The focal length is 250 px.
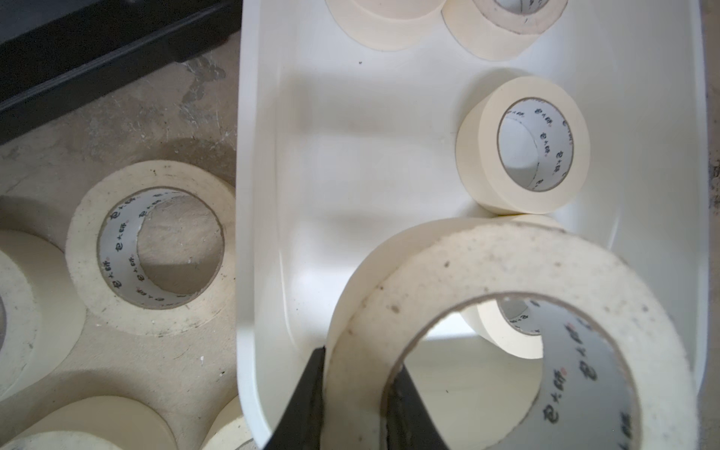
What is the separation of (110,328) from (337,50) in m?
0.292

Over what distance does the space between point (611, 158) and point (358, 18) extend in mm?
263

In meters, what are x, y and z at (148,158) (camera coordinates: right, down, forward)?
(-0.173, -0.048, 0.209)

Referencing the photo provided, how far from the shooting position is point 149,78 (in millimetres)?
212

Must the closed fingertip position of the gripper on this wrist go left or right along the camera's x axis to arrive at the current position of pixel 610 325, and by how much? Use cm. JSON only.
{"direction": "right", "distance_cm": 7.2}

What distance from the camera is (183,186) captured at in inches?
7.08

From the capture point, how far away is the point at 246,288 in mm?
132

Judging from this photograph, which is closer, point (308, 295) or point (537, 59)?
point (308, 295)

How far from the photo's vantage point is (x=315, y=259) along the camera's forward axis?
224 mm

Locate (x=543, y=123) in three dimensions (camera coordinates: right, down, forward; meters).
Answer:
(0.184, -0.090, 0.249)

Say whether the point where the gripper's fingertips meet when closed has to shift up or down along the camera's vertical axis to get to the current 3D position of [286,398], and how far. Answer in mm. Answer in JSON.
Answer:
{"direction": "down", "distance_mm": 55}

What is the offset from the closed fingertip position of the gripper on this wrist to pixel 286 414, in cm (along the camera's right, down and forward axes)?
(-1.8, -0.4, -3.1)

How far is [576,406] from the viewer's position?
9.0cm

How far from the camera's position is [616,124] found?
236mm

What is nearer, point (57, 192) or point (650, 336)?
point (650, 336)

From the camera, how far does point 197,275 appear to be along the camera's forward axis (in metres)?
0.212

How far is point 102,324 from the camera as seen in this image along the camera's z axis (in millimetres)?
199

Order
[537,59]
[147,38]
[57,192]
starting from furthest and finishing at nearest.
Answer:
[537,59], [57,192], [147,38]

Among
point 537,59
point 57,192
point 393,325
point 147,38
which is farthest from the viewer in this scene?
point 537,59

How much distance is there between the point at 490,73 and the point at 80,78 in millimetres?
344

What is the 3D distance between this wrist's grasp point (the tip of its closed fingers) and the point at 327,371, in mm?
30

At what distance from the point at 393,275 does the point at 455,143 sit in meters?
0.222

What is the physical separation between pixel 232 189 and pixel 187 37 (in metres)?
0.112

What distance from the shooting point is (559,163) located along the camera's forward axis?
0.794 ft

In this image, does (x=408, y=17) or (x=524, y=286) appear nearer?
(x=524, y=286)

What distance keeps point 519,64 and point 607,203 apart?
0.158m

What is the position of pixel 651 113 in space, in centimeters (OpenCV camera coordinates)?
(25.0, -8.6, 21.4)
